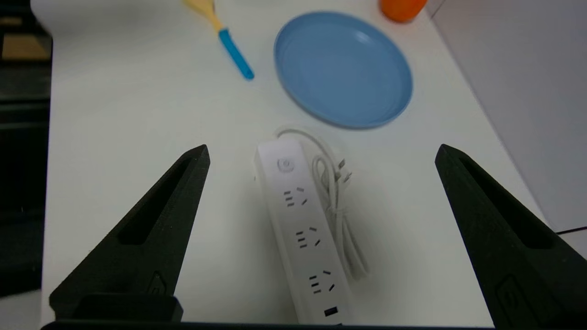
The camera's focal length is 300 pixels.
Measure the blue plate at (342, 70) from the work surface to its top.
roughly 0.9 inches

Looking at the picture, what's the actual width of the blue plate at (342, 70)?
roughly 7.9 inches

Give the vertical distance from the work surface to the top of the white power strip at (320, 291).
roughly 1.2 inches

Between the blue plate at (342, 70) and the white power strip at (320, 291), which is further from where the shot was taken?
the blue plate

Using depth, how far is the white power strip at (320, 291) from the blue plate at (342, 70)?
roughly 12.1 inches

